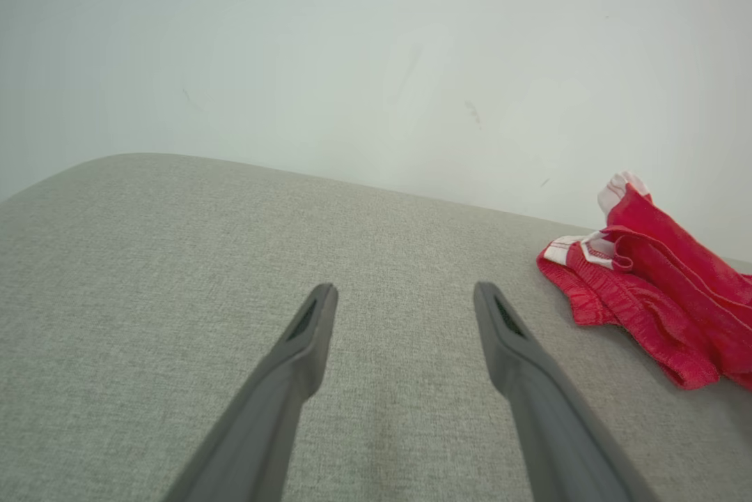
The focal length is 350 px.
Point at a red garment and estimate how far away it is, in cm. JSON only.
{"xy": [692, 307], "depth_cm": 20.7}
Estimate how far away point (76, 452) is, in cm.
13.0
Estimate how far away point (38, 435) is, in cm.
13.2
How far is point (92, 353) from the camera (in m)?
0.165
